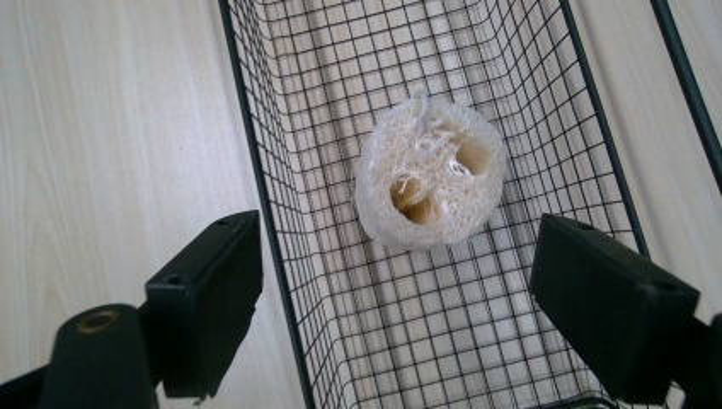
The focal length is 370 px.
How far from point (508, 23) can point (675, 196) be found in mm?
149

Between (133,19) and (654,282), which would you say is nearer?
(654,282)

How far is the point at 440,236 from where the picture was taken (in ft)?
0.502

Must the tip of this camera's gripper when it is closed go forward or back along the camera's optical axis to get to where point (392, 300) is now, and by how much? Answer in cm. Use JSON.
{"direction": "forward", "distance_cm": 11.3}

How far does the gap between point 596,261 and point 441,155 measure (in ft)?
0.277

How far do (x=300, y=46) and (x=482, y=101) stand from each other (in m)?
0.124

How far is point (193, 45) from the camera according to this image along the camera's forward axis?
9.72 inches

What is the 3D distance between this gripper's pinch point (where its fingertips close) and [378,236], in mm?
56

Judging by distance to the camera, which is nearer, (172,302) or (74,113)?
(172,302)

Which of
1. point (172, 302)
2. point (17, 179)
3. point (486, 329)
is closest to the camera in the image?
point (172, 302)

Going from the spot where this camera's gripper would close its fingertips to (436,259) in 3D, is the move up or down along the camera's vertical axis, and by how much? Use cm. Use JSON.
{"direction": "down", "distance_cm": 2.5}

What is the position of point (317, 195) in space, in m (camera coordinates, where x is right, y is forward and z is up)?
(-0.026, 0.234, 0.007)

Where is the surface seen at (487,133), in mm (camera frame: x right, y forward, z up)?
(52, 149, 29)

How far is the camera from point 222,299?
0.244 feet

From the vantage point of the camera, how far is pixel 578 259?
80 mm

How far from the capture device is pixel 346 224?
0.230 metres

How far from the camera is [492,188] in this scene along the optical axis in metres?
0.153

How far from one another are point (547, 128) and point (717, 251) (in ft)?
0.402

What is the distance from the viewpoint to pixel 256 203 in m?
0.235

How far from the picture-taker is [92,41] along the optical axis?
0.251 metres

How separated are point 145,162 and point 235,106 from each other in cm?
7.0

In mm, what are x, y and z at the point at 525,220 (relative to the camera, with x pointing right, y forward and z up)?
(102, 228, -9)

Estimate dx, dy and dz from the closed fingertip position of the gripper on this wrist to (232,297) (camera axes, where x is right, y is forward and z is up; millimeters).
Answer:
(-36, -33, -12)

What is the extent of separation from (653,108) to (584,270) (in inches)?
8.51

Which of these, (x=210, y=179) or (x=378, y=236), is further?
(x=210, y=179)

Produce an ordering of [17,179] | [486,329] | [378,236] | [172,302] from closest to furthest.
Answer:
[172,302] < [378,236] < [486,329] < [17,179]

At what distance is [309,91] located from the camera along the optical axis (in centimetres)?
24.0
